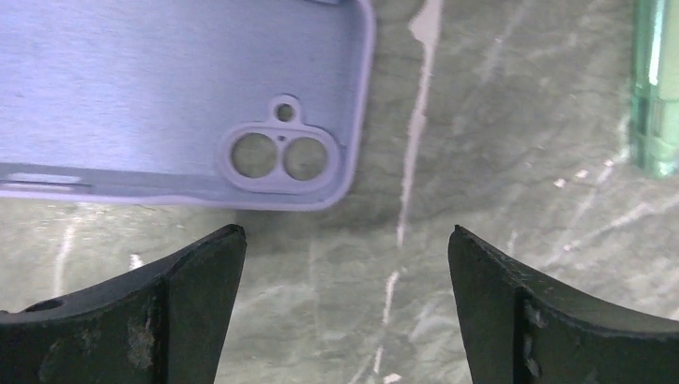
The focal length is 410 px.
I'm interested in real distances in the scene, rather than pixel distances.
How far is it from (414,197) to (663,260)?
14.6 cm

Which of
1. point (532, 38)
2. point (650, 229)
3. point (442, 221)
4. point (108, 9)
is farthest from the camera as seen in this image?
point (650, 229)

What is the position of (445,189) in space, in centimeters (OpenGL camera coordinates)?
(4.3, 0.1, -16.2)

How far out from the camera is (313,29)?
0.130 metres

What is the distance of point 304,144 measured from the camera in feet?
0.477

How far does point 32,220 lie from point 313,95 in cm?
10.4

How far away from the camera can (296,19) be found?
12.7 centimetres

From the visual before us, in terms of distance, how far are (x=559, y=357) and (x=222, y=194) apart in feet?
0.385

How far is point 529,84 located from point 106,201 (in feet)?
0.521

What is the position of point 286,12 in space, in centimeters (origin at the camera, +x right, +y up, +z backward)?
(-1.6, 5.6, -12.6)

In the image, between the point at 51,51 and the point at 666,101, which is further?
the point at 666,101

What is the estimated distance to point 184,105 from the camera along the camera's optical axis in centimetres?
13.3

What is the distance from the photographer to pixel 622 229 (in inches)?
7.32

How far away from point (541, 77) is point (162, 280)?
14.4 cm

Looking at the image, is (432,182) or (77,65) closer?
(77,65)

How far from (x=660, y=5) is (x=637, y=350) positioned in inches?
5.71

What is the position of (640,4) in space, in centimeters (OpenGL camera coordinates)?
(11.0, 6.9, -14.0)

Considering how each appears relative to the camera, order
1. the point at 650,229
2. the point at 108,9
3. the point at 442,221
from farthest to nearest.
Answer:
the point at 650,229, the point at 442,221, the point at 108,9

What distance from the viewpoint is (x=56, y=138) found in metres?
0.132

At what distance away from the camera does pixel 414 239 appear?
0.169 metres

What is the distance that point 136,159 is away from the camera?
13.8 centimetres

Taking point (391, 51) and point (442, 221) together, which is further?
point (442, 221)

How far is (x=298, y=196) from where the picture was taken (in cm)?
15.3
